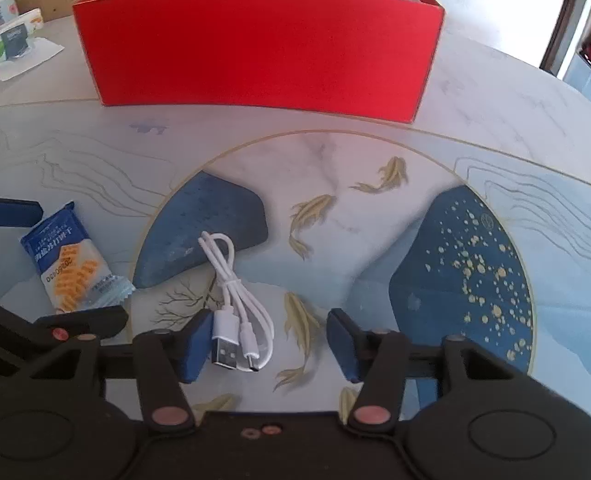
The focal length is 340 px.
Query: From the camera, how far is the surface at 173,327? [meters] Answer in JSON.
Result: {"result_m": 0.163}
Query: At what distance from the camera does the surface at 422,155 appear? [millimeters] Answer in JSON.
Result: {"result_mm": 246}
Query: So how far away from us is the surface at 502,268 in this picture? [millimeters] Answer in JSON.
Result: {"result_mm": 194}
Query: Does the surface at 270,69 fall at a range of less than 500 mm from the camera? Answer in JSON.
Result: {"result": true}
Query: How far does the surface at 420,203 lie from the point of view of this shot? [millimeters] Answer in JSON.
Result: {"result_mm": 219}
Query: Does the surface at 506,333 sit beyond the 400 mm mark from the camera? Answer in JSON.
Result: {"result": false}
